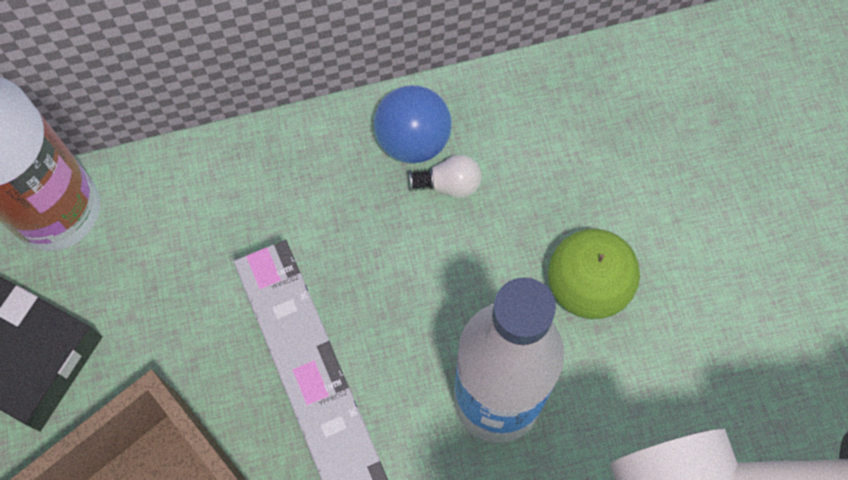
Which one is closer up, the bulb at x=449, y=177 or the bottle at x=508, y=362?
Answer:
the bottle
depth check: the ball at x=412, y=124 vs the spot at pixel x=201, y=26, which is farther
Answer:
the spot at pixel x=201, y=26
Estimate depth: the spot at pixel x=32, y=307. Roughly is fine.
Answer:
roughly 72 cm
The spot at pixel x=671, y=245 from the bulb at x=449, y=177, distance? Roughly is fine.
Answer:
roughly 17 cm
what is distance of the spot at pixel x=485, y=390 to the camera
Roughly is fine.
Answer:
roughly 59 cm
